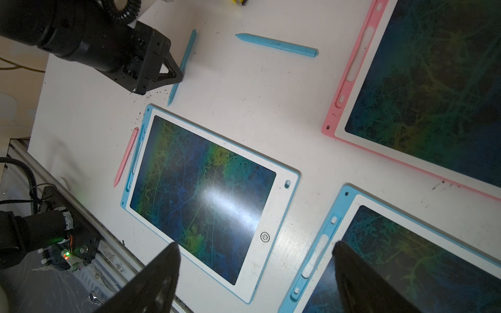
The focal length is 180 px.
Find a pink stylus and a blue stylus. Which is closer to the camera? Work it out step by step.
Pink stylus: at (136, 129), depth ≈ 32.4 cm
Blue stylus: at (303, 50), depth ≈ 22.6 cm
Depths: 22.6 < 32.4
Answer: blue stylus
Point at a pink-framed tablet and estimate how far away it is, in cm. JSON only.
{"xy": [415, 108], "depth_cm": 18.6}
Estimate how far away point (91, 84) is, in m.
0.37
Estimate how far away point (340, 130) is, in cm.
21.0
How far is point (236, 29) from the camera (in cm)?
25.8
